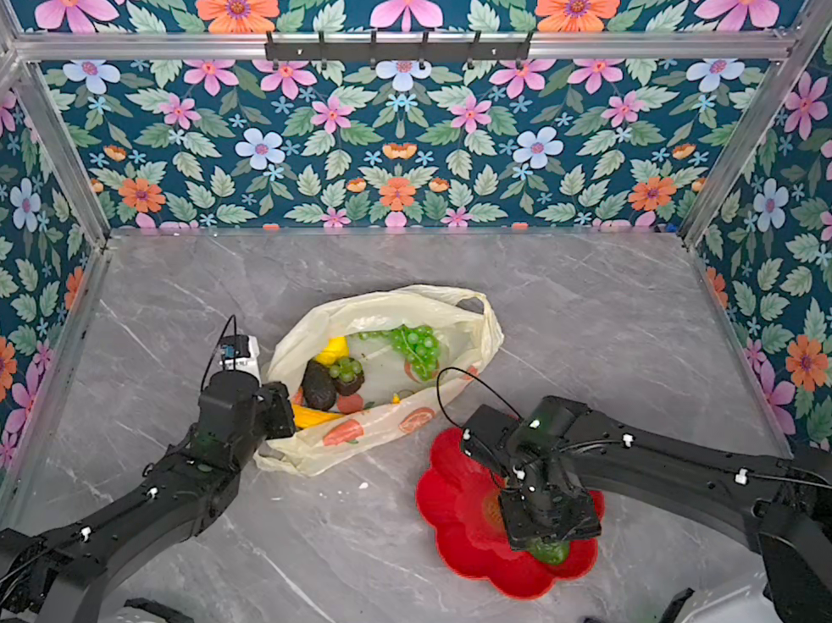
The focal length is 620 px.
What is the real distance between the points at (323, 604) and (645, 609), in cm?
41.8
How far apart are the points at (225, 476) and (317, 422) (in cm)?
26.8
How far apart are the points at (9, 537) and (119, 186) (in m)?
0.85
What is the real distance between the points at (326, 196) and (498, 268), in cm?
35.8
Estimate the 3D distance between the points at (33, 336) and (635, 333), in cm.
103.8
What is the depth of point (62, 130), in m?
1.07
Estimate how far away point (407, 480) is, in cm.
91.3
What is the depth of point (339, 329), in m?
0.97
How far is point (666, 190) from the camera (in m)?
1.20
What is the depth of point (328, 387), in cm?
96.4
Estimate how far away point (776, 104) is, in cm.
101.1
